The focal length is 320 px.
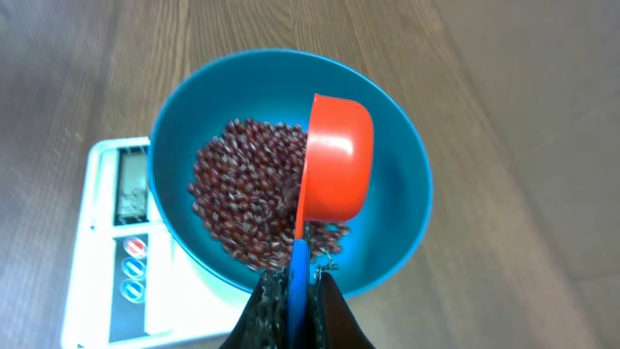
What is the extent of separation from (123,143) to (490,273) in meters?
0.346

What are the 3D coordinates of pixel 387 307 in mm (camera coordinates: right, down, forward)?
(66, 110, 257)

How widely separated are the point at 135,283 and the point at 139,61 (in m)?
0.222

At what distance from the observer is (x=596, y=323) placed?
29.8 cm

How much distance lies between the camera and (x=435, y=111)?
1.273ft

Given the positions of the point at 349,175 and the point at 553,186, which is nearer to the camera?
the point at 349,175

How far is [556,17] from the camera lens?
338 millimetres

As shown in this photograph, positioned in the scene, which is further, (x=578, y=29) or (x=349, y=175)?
(x=578, y=29)

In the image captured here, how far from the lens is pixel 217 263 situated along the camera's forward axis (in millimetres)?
183

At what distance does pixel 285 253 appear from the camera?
21.2 cm

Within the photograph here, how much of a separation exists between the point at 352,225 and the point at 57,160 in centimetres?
24.0

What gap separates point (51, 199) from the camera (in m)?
0.235

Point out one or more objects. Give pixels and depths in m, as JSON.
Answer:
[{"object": "bowl", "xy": [407, 195], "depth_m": 0.207}, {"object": "red scoop", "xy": [339, 165], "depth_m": 0.134}]

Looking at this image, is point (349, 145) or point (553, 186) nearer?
point (349, 145)

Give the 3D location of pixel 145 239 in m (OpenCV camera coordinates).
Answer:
(-0.114, 0.047, 0.220)

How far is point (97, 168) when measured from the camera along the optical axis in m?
0.240

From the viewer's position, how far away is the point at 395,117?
8.72 inches

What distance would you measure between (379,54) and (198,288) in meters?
0.354
